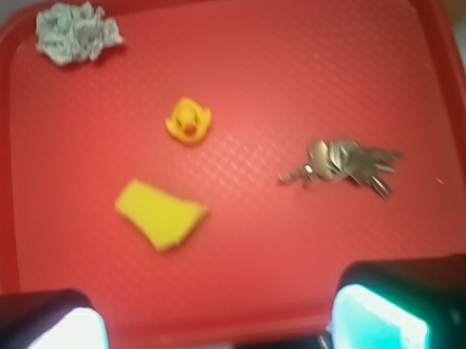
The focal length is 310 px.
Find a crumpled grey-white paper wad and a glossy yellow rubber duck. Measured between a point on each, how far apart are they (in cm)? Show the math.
Crumpled grey-white paper wad: at (76, 33), depth ≈ 23.4 cm
Glossy yellow rubber duck: at (188, 119), depth ≈ 22.7 cm
Gap across the image ≈ 11.3 cm
Depth gap = 23.4 - 22.7 = 0.7 cm
Distance = √(gap across the image² + depth gap²) = √(11.3² + 0.7²) = 11.3 cm
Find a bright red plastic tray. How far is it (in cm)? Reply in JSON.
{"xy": [314, 62], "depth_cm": 25.9}
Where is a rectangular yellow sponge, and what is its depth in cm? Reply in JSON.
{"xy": [159, 214], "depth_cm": 22.4}
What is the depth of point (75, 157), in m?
0.252
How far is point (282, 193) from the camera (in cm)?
24.6
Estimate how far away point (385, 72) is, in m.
0.258
